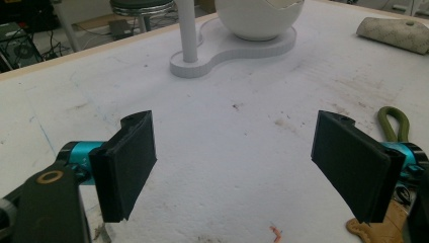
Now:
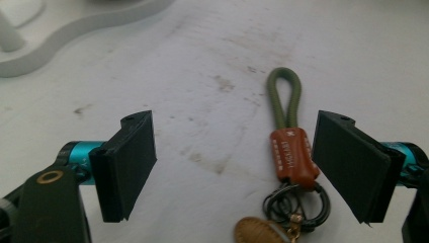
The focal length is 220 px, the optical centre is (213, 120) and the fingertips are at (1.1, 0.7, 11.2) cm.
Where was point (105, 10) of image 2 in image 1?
[247, 47]
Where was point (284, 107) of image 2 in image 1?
[396, 135]
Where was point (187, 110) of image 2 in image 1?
[313, 121]
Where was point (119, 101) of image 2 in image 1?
[263, 106]
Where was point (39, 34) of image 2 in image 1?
[206, 55]
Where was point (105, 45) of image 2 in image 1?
[245, 69]
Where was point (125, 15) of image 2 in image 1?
[260, 52]
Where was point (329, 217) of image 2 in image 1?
out of view
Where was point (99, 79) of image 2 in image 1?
[246, 89]
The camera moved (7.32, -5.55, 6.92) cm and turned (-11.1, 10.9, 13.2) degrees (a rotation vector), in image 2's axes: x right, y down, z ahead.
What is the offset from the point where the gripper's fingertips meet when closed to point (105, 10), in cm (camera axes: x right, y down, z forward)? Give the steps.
In image 1: (247, 47)
Lens distortion: small
Corrected for the turn = (247, 47) rotated by (11.1, -10.9, -13.2) degrees = (182, -5)
Parallax in x = 182 - 105 = 77 px
Pixels from centre = 182 - 213 = -31 px
Depth = (focal length · move right - pixels from centre · move ahead) / parallax = (220 · 7.32 - (-31) · 6.92) / 77 = (1610.4 - (-214.52)) / 77 = 1824.92 / 77 = 23.7 cm
Right of the camera ≈ -11.7 cm
Down from the camera ≈ -12.1 cm
Offset = (right, down, depth) - fingertips = (-11.7, -12.1, 23.7) - (1.1, 0.7, 11.2) = (-12.8, -12.8, 12.5) cm
Would the fingertips close on that exact spot? no
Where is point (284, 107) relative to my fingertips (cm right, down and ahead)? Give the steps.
In image 1: (396, 135)
Lens distortion: small
Corrected for the turn = (396, 135) rotated by (11.1, -10.9, -13.2) degrees = (332, 60)
Parallax in x = 332 - 284 = 48 px
Pixels from centre = 332 - 213 = 119 px
Depth = (focal length · move right - pixels from centre · move ahead) / parallax = (220 · 7.32 - 119 · 6.92) / 48 = (1610.4 - 823.48) / 48 = 786.92 / 48 = 16.4 cm
Right of the camera = (x - centre x) · depth / focal length = (284 - 213) · 16.4 / 220 = 5.3 cm
Down from the camera = (y - centre y) · depth / focal length = (107 - 120) · 16.4 / 220 = -1.0 cm
Offset = (right, down, depth) - fingertips = (5.3, -1.0, 16.4) - (1.1, 0.7, 11.2) = (4.2, -1.7, 5.2) cm
Would the fingertips close on that exact spot? no
